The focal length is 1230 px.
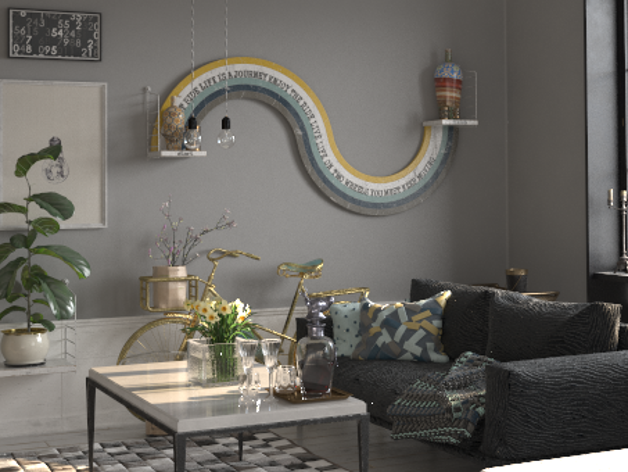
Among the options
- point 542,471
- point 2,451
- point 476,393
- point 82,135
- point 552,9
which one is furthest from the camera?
point 552,9

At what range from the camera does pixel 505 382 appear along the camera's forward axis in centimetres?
485

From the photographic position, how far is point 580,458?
234 centimetres

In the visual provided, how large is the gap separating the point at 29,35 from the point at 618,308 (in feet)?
11.5

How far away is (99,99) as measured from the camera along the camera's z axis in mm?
6914

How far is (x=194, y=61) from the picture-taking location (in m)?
7.13

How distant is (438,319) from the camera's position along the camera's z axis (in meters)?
6.33

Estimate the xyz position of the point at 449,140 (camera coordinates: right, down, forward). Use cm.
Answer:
(86, -60, 773)

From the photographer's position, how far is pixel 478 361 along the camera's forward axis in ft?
18.2

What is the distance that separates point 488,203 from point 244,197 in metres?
1.65

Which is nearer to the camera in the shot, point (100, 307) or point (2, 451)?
point (2, 451)

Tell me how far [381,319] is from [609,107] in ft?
6.32

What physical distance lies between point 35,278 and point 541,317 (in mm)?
2689

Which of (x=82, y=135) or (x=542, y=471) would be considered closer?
(x=542, y=471)

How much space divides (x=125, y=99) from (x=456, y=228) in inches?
88.2

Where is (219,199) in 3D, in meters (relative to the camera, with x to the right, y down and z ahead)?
(-0.54, -0.22, 7.21)

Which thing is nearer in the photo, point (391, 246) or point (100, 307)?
point (100, 307)

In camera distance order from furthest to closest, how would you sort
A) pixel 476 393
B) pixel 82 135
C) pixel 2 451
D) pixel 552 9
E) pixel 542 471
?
pixel 552 9 > pixel 82 135 > pixel 2 451 > pixel 476 393 > pixel 542 471

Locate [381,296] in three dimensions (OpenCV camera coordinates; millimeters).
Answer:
(423, 371, 7624)

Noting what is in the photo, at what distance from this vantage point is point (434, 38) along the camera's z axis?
770 centimetres

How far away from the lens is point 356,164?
24.7 feet

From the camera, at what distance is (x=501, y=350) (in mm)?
5787

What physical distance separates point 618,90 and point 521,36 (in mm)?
893
